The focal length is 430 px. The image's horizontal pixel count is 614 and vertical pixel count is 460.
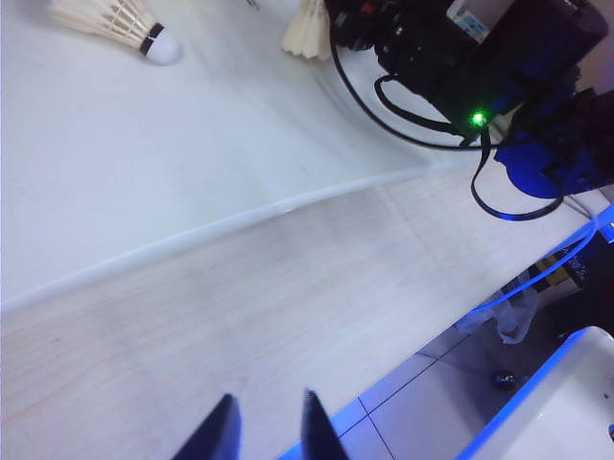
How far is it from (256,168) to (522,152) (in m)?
0.204

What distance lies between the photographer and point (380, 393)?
3.919 feet

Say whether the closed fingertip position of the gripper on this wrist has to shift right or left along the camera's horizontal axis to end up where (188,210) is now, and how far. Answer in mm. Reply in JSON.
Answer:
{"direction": "left", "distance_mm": 78}

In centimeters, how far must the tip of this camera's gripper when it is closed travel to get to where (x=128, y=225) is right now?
21.5

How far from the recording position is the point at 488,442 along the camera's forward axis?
0.367 meters

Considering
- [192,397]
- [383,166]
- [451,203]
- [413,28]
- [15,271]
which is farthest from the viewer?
[451,203]

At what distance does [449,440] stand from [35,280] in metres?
1.239

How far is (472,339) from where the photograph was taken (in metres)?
1.425

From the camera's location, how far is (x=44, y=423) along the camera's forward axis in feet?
0.844

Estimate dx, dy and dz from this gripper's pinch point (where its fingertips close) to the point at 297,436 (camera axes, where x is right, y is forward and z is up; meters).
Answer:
(-0.003, 0.221, -0.111)

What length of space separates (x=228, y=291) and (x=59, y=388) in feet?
0.415

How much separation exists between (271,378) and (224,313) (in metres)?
0.060

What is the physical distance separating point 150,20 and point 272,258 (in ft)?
0.680

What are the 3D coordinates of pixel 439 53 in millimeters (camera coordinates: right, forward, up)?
(93, 326, 133)

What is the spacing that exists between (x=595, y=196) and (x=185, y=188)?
0.604 m

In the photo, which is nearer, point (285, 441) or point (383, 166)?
point (285, 441)

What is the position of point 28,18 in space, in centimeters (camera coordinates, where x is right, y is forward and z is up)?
(-21.0, 31.8, 15.6)

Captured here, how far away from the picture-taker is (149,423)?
0.280 metres

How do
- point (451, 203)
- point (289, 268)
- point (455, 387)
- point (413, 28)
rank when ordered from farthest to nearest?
1. point (455, 387)
2. point (451, 203)
3. point (289, 268)
4. point (413, 28)

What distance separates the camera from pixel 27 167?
26.7 centimetres

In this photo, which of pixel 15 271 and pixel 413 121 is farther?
pixel 413 121

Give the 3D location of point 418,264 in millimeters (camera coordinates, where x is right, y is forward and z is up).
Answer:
(105, 443, -34)

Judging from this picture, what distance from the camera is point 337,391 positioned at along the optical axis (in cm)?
34.4

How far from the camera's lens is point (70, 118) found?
29.5 cm

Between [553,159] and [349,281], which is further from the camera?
[349,281]

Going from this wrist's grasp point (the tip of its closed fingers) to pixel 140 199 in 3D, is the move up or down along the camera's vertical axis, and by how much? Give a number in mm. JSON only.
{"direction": "up", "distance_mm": 59}

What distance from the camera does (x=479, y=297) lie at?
1.498 feet
